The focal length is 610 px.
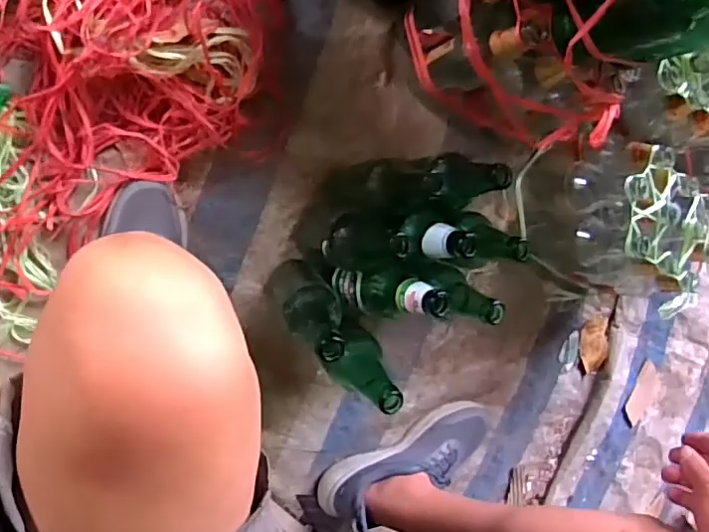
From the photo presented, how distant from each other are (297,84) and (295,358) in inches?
14.38

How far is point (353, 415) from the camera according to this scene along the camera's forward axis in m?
0.865

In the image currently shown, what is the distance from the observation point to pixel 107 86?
2.199ft

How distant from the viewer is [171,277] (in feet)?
0.854

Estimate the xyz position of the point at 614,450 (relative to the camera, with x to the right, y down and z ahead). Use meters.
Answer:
(0.505, 0.333, 1.030)

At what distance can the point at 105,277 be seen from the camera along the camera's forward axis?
24.9 centimetres

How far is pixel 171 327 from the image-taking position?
249 millimetres

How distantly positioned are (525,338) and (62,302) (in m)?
0.800

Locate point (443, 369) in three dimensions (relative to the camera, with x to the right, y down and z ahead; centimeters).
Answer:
(14.1, 15.4, 91.5)

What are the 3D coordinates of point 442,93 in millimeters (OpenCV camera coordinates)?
(125, -219, 783)

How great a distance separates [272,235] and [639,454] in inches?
33.05

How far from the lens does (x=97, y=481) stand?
0.252 meters

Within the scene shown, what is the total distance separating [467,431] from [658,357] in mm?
450

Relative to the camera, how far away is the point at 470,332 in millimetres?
922

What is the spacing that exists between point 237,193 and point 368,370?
0.289 m

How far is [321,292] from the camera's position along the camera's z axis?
0.652 metres

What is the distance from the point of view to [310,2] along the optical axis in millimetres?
747
